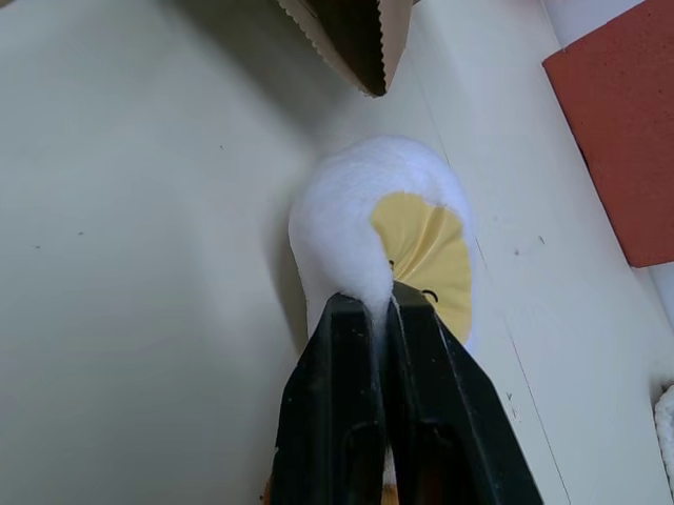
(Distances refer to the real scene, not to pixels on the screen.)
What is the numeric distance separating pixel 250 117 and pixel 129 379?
0.089 metres

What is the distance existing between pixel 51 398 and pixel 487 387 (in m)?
0.085

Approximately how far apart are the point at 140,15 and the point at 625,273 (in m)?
0.509

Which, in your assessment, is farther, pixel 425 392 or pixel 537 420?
pixel 537 420

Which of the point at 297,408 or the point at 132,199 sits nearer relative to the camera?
the point at 297,408

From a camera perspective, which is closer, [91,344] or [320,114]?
[91,344]

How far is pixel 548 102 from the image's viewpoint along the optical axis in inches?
17.05

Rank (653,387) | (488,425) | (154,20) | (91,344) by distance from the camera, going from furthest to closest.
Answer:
(653,387)
(154,20)
(91,344)
(488,425)

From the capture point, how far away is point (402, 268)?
0.103 metres

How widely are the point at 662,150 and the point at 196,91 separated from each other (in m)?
0.457

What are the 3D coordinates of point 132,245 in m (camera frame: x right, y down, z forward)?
(-0.050, -0.002, 0.103)

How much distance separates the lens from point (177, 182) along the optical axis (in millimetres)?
116

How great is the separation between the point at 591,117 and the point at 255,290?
456 millimetres

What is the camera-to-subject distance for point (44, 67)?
3.91 inches

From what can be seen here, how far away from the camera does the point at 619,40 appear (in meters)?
0.396

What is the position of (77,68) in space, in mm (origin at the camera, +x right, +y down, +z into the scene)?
(-65, -47, 104)

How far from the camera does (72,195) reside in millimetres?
96

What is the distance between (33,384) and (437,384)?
8.0 centimetres

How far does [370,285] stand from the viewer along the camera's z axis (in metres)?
0.082

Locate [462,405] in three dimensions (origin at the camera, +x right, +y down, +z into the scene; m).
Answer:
(0.019, 0.023, 0.061)

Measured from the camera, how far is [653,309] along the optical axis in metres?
0.480

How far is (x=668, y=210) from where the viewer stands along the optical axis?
409mm

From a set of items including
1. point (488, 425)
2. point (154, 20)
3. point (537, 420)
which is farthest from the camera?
point (537, 420)
